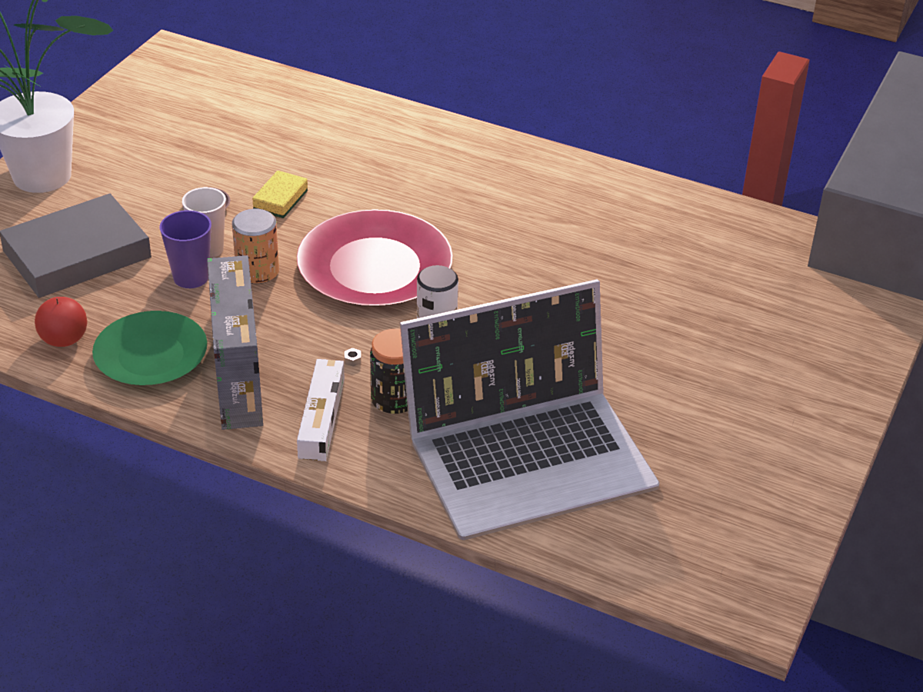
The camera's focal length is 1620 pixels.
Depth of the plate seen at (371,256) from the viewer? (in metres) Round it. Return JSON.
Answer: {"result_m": 2.8}
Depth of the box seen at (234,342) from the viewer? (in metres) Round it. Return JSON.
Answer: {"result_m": 2.4}
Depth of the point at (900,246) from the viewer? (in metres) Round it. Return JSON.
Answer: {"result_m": 2.7}
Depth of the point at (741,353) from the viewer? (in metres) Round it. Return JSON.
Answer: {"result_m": 2.7}
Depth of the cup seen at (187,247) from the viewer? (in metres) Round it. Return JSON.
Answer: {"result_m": 2.7}
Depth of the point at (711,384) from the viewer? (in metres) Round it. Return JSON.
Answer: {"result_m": 2.6}
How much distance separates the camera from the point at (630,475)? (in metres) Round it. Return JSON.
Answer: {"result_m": 2.4}
